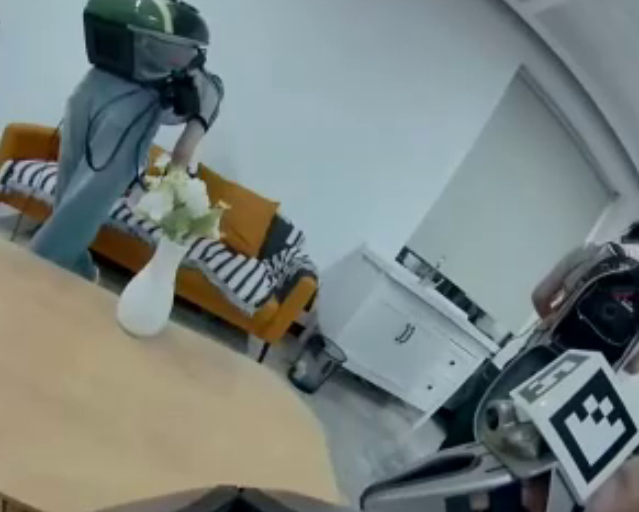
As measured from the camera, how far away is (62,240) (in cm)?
90.0

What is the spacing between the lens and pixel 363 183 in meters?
2.170

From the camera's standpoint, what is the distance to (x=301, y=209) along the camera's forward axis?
2135 mm

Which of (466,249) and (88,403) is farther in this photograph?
(466,249)

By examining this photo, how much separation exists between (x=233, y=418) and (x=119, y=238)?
1.148m

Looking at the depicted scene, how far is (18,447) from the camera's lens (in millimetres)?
230

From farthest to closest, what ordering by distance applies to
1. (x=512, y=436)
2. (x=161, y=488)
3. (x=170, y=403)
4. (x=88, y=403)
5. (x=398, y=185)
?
(x=398, y=185) > (x=170, y=403) > (x=88, y=403) > (x=161, y=488) > (x=512, y=436)

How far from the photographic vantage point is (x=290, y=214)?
2.124 meters

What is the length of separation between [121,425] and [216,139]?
185.6 cm

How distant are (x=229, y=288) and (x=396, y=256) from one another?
4.218 feet

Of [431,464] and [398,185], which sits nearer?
[431,464]

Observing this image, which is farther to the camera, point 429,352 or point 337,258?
point 337,258

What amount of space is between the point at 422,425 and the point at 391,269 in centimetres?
131.8

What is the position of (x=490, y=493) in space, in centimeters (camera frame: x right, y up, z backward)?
(11.7, -14.0, -17.4)

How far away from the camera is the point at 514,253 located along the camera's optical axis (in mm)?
2648

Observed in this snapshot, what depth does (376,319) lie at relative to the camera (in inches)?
73.82

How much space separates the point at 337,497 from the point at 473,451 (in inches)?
15.52

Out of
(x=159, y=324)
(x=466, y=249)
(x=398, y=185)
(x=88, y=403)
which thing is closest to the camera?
(x=88, y=403)

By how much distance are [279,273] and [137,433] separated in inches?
55.84

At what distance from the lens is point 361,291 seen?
1.941 m

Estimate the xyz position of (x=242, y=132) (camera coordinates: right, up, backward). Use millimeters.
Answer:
(-428, 743, -1952)

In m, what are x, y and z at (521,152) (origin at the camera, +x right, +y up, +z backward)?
(1.496, 0.794, -2.432)

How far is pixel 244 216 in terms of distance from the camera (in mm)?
1877
